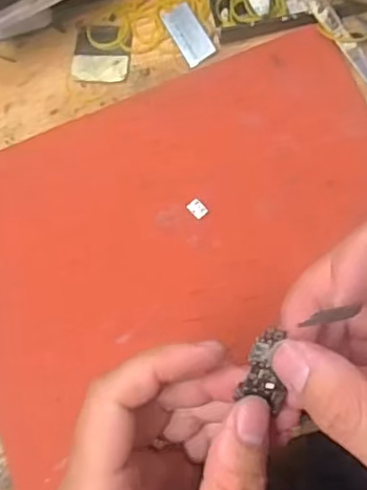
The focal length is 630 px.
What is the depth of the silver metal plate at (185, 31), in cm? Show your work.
Edge pixels: (172, 7), (206, 61)
Physical size: about 4.0 cm
Size in pixels = sqrt((206 - 172)^2 + (61 - 7)^2) = 64 px
Depth = focal length * physical size / size in pixels = 630 * 4.0 / 64 = 39.4 cm
